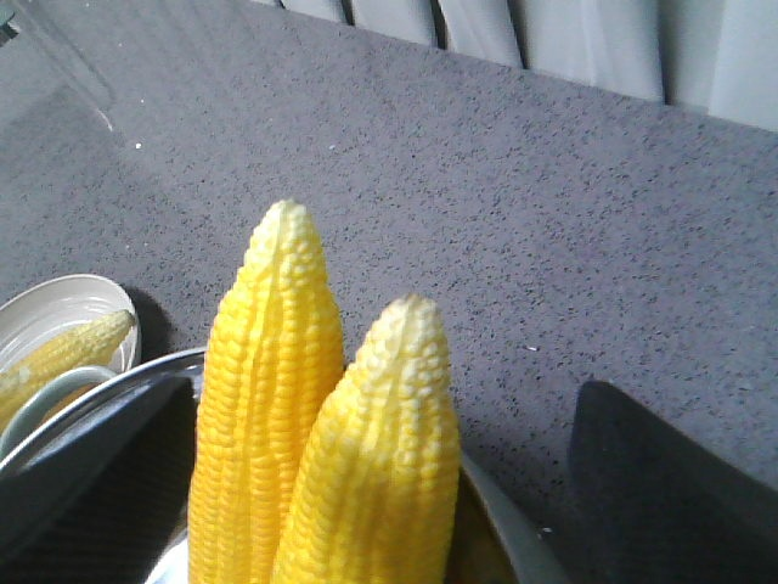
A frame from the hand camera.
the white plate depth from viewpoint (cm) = 48.6
